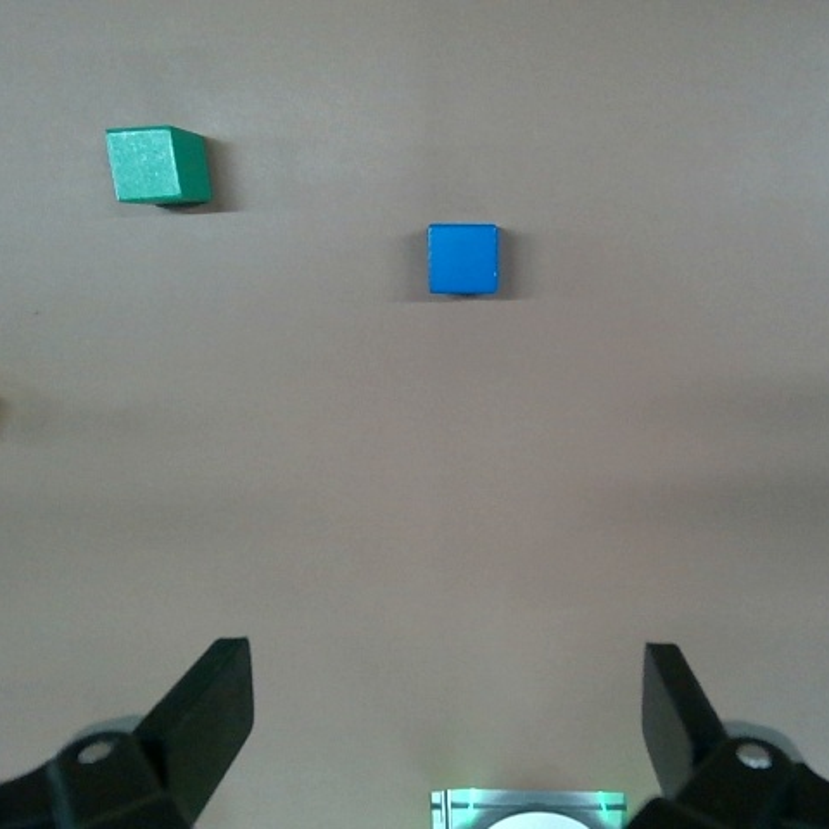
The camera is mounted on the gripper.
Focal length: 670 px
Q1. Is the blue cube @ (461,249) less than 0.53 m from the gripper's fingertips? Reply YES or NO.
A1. YES

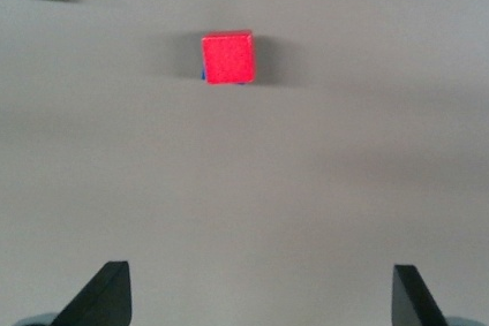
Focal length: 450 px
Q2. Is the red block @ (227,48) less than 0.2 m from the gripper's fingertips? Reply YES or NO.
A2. NO

